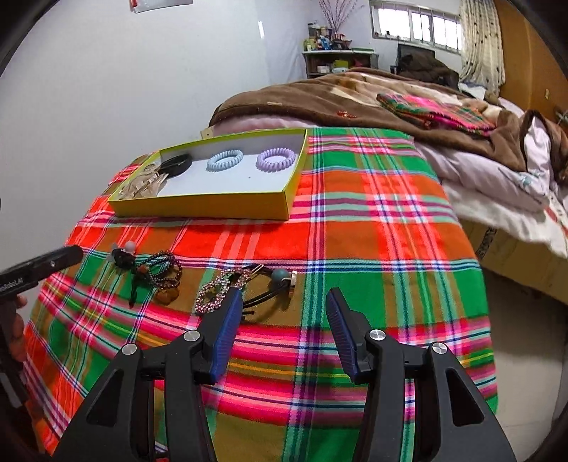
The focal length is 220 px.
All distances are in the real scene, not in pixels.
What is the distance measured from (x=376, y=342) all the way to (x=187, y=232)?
7.91 inches

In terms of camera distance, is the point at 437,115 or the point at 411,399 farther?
the point at 437,115

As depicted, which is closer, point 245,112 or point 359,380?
point 359,380

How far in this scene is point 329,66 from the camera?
1728 mm

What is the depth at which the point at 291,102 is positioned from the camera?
48.8cm

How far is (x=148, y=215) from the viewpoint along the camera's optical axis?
9.64 inches

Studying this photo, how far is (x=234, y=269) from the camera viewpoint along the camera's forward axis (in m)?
0.172

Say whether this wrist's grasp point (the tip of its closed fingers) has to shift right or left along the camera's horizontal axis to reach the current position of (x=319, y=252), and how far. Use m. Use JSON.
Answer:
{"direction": "right", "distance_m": 0.028}

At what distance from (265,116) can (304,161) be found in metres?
0.319

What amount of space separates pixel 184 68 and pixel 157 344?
131.6 cm

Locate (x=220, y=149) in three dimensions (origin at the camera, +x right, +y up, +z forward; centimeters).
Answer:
(-9.9, 14.2, 31.9)

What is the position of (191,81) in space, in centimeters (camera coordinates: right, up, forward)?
(-51.6, 88.5, 92.0)

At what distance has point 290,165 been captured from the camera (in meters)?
0.264

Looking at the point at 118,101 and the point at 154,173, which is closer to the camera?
the point at 154,173

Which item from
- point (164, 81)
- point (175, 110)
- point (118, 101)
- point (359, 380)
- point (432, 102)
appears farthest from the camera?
point (175, 110)

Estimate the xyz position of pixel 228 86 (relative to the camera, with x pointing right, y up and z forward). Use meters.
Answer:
(-0.354, 1.000, 1.157)

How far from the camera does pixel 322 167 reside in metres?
0.254

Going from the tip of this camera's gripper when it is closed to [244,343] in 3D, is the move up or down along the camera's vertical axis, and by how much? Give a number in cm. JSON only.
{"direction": "down", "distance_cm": 3.3}

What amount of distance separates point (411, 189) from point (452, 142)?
0.316 metres

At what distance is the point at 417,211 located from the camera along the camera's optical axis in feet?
0.599

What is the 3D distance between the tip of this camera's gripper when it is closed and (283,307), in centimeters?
2.0

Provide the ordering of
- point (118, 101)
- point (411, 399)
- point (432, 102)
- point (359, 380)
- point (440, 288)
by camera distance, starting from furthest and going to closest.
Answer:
point (118, 101) → point (432, 102) → point (440, 288) → point (411, 399) → point (359, 380)

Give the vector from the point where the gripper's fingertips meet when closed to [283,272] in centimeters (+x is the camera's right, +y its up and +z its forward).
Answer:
(0.0, 1.2, 2.5)

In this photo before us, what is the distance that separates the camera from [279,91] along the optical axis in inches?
20.91

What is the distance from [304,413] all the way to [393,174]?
0.824 ft

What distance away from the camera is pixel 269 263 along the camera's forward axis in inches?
6.75

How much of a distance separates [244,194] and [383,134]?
0.276 metres
